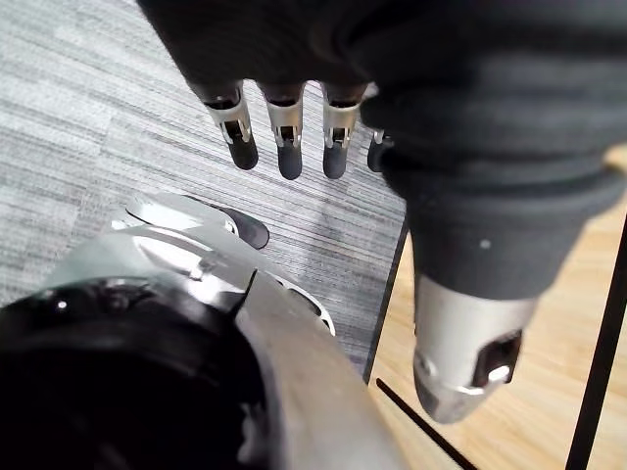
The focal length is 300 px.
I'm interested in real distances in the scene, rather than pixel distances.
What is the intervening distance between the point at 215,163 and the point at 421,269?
0.60m

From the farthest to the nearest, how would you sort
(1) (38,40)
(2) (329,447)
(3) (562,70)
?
(1) (38,40) → (2) (329,447) → (3) (562,70)

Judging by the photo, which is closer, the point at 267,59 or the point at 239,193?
the point at 267,59

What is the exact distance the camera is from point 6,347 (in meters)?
0.09

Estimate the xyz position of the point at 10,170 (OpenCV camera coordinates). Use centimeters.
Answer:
(-52.2, -12.3, 49.3)

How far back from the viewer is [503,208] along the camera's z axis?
52mm

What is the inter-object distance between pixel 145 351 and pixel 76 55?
687 millimetres

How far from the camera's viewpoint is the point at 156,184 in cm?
55.7

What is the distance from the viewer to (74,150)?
52.2 cm

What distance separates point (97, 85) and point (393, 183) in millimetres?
685

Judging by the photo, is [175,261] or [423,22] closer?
[423,22]

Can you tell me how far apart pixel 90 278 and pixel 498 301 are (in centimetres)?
13.8

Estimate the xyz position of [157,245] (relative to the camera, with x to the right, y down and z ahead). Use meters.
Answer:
(-0.076, 0.001, 0.137)

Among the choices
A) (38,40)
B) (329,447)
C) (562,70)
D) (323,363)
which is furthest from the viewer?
(38,40)

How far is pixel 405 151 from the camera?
2.40 inches

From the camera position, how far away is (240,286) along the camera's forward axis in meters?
0.13

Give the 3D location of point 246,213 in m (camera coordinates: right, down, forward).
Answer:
(-0.152, -0.061, 0.602)

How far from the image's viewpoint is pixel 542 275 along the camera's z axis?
0.225ft

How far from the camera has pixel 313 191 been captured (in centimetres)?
67.7

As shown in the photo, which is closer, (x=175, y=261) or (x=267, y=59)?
(x=267, y=59)

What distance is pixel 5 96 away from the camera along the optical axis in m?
0.49

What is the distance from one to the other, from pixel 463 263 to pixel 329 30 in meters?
0.06

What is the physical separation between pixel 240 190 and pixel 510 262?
606 millimetres
